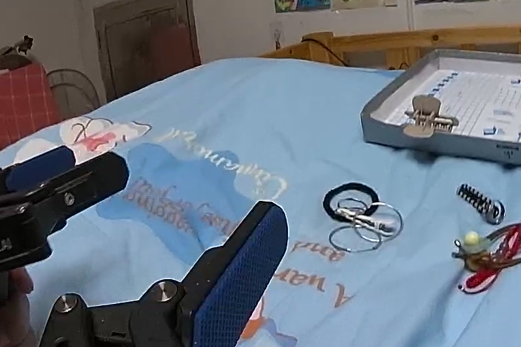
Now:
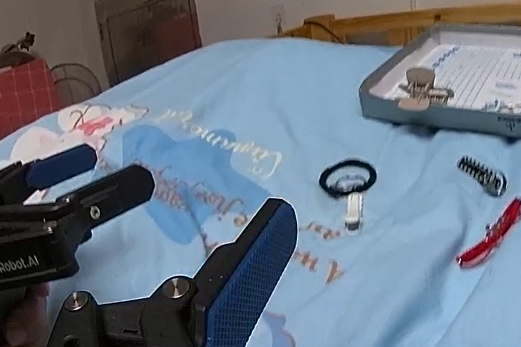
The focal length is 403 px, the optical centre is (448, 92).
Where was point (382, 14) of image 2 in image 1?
[380, 32]
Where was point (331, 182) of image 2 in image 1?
[334, 205]
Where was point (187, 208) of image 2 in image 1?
[193, 231]
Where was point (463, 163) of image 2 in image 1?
[462, 190]
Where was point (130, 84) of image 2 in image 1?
[132, 99]
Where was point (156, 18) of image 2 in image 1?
[154, 28]
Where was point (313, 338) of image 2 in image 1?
out of view
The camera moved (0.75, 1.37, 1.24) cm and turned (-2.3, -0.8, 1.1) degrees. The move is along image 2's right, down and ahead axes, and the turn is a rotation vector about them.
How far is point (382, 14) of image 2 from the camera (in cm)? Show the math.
In image 1: (380, 32)
Lens distortion: small
With the camera's turn undone = (380, 32) rotated by (2.3, 0.8, -1.1) degrees = (384, 17)
Disparity in y = 17 - 14 = 3 px, too small to triangulate
Depth: about 138.8 cm
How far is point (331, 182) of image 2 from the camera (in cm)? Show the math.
In image 1: (334, 205)
Lens distortion: too large to triangulate
Depth: about 36.6 cm
